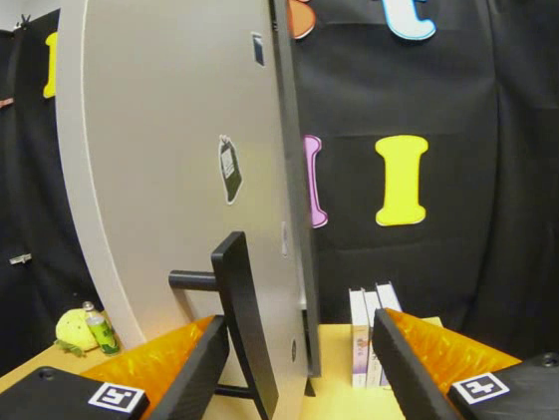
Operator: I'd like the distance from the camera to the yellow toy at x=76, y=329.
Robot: 28.7 inches.
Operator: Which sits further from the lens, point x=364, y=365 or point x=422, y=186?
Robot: Point x=422, y=186.
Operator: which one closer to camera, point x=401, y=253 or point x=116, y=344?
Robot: Point x=116, y=344.
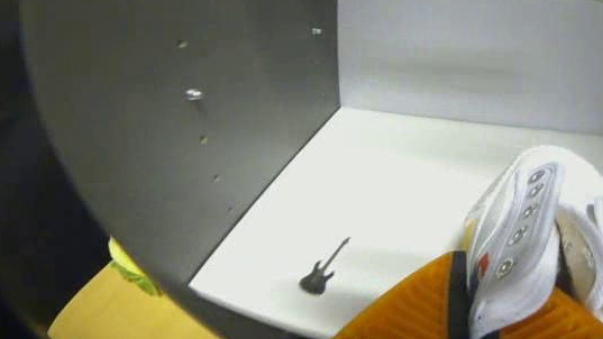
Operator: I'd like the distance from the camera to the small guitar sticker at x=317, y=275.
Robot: 8.4 inches.
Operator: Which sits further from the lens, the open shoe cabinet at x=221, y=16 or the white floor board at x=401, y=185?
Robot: The white floor board.
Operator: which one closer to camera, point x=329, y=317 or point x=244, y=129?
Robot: Point x=329, y=317.
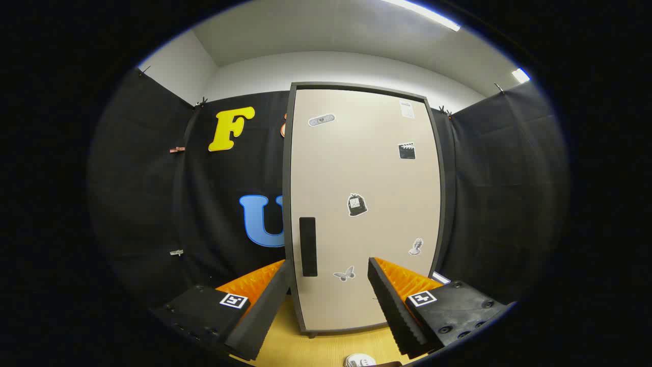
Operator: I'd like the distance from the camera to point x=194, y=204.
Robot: 28.1 inches.
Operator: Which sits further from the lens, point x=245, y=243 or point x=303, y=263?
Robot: Point x=245, y=243.
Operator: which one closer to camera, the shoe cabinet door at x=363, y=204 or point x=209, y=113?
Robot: The shoe cabinet door at x=363, y=204.
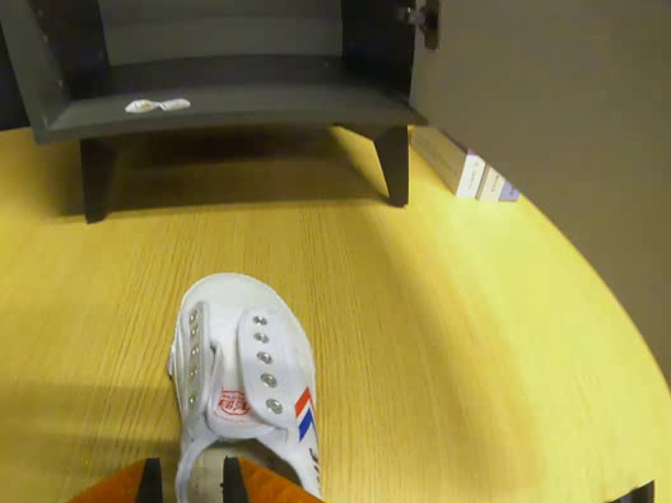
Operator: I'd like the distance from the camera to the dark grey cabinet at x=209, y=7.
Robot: 18.2 inches.
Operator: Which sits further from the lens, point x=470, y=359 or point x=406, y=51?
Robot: Point x=406, y=51.
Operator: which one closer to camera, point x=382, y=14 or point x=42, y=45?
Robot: Point x=42, y=45.
